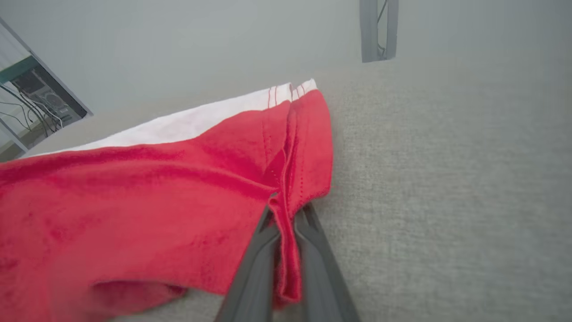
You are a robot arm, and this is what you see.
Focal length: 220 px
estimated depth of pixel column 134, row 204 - 139 mm
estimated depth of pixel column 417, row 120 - 140 mm
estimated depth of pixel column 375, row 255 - 91 mm
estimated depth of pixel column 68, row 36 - 614 mm
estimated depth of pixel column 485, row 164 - 105 mm
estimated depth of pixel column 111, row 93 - 756 mm
